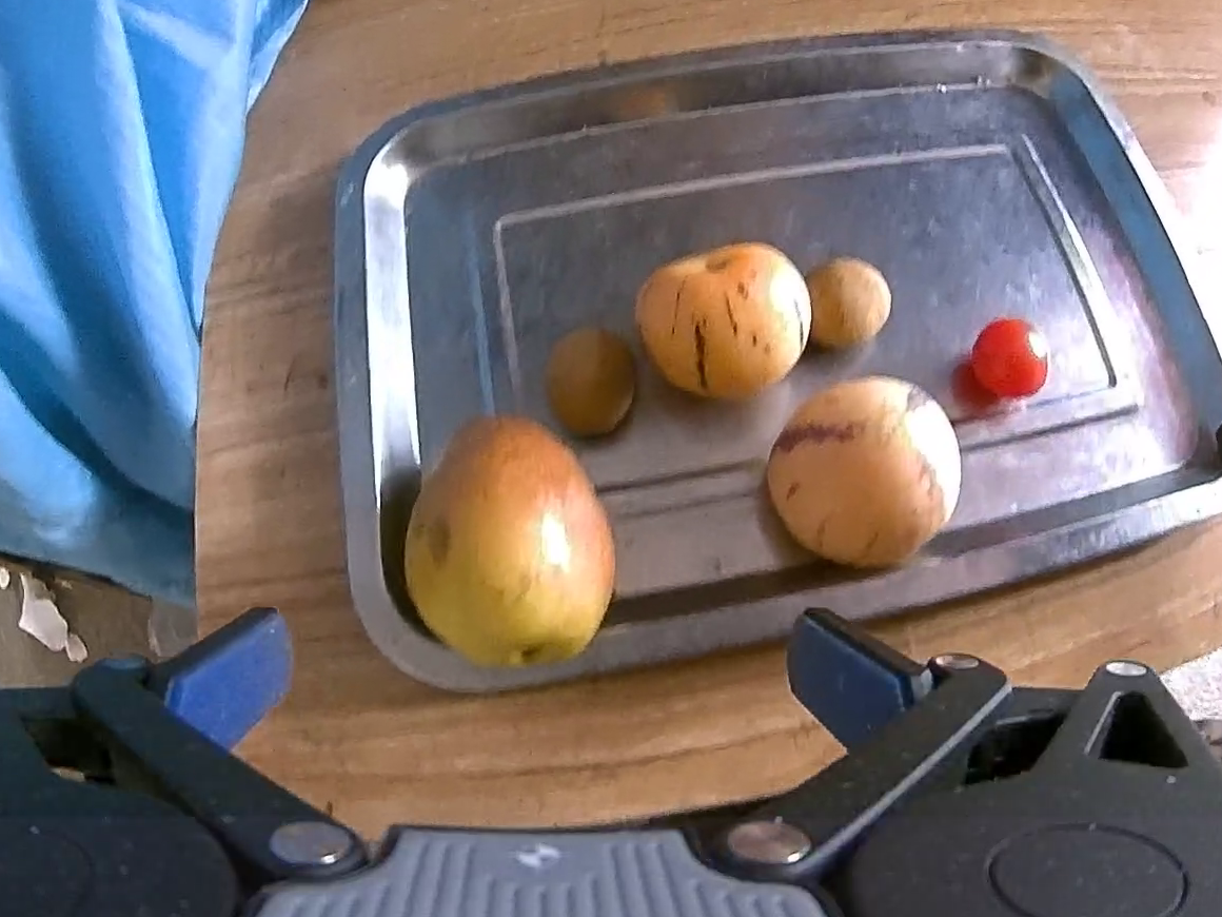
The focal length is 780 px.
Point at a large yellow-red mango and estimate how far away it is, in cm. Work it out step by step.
Position in the image: (509, 540)
Opposite edges: (405, 545), (612, 537)
Apparent size = sqrt((612 - 405)^2 + (545 - 537)^2) = 207 px
Real size ≈ 5.0 cm
Depth = focal length * real size / apparent size = 780 * 5.0 / 207 = 18.8 cm
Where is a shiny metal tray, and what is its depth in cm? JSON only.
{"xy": [375, 245], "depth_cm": 25.5}
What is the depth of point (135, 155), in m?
0.21
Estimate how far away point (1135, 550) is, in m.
0.19
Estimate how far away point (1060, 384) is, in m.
0.21
